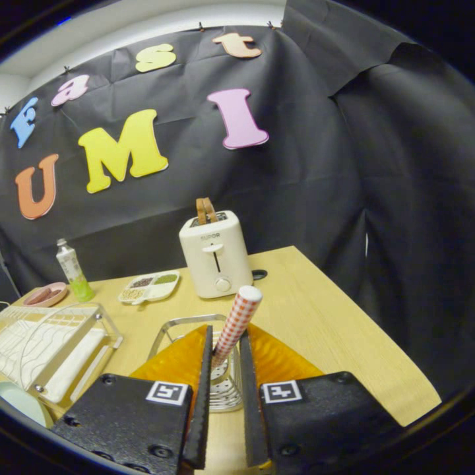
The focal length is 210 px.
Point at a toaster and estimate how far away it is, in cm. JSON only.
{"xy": [211, 241], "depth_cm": 39.6}
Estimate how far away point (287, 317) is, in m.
0.31
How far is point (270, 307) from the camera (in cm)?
35.3
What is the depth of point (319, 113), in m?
0.62
